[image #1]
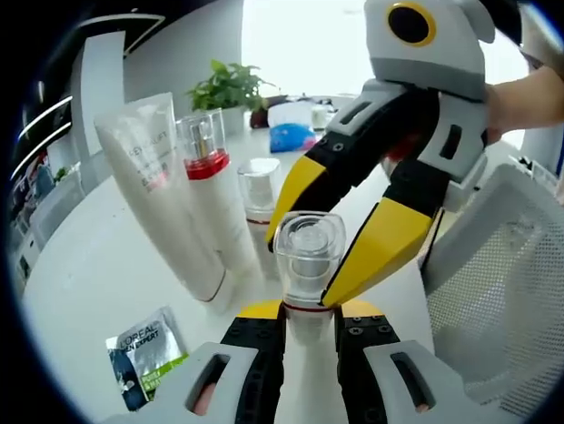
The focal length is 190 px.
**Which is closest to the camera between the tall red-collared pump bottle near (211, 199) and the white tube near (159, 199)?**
The white tube.

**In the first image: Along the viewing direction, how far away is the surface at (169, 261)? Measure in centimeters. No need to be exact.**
Approximately 11cm.

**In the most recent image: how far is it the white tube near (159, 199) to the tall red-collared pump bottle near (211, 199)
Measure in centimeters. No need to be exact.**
Approximately 5cm.

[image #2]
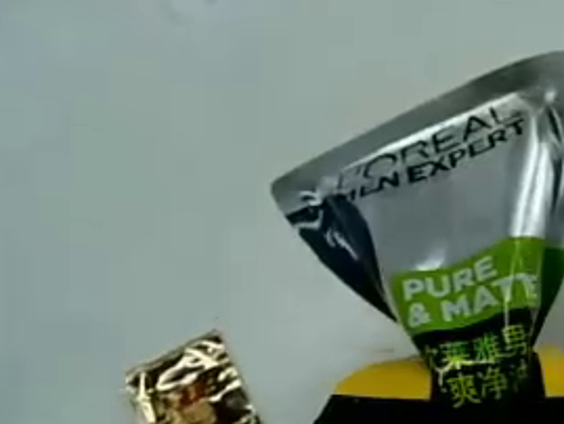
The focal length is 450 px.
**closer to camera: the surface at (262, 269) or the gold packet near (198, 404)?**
The gold packet near (198, 404).

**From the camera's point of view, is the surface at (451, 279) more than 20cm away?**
No.

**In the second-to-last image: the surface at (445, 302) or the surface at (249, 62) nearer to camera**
The surface at (445, 302).

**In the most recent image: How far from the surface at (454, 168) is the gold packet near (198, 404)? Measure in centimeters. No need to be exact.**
Approximately 18cm.

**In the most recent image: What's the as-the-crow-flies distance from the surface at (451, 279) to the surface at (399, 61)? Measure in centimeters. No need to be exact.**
Approximately 29cm.

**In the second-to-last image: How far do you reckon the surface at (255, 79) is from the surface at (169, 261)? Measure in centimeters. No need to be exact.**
Approximately 88cm.

